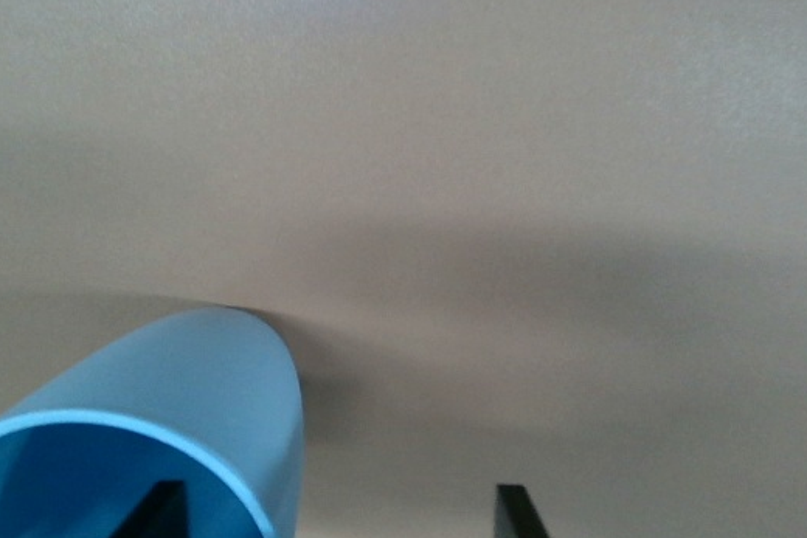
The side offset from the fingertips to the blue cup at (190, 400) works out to 1.2 inches to the left.
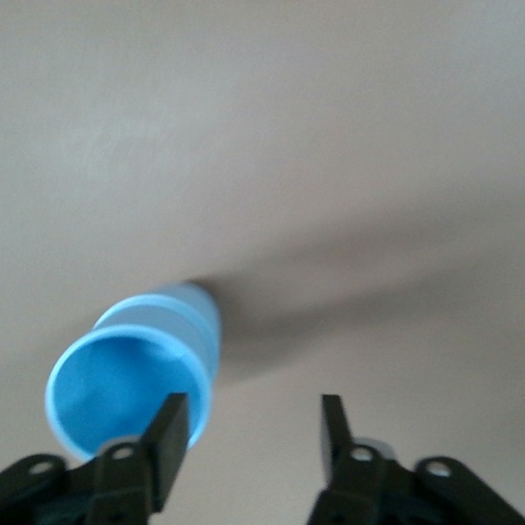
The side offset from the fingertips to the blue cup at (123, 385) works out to 3.8 inches to the left.
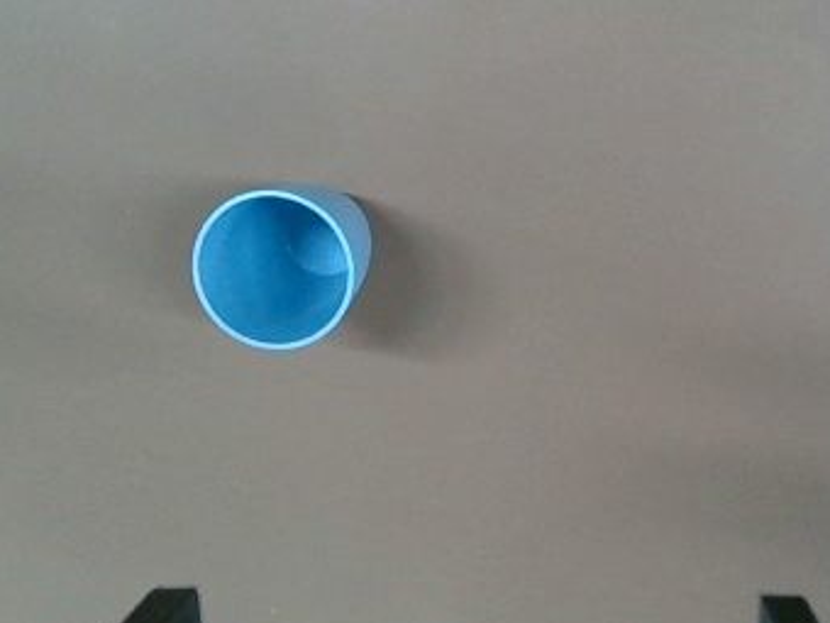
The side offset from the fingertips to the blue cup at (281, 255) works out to 5.5 inches to the left.
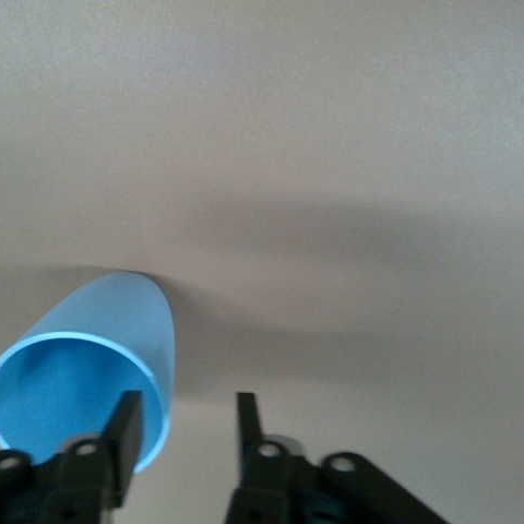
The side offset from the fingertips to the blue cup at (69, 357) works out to 2.9 inches to the left.
